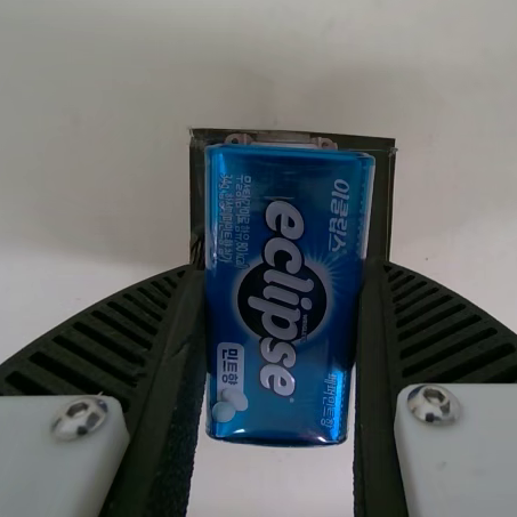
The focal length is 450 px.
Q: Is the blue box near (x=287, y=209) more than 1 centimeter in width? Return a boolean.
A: true
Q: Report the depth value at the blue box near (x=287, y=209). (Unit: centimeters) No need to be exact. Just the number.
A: 10
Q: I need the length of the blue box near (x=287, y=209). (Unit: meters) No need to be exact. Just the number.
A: 0.08
